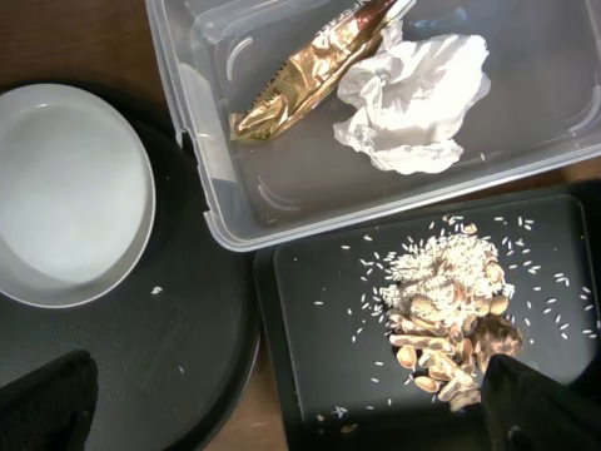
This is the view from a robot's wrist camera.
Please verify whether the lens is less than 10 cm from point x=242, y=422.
No.
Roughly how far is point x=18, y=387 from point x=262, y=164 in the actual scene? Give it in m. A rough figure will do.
0.28 m or so.
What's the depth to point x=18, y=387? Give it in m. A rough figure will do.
Roughly 0.07 m.
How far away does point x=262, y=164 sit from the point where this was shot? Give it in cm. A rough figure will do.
It's 34 cm away.
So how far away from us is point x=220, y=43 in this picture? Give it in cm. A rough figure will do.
33 cm from the camera.
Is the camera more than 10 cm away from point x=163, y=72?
Yes.
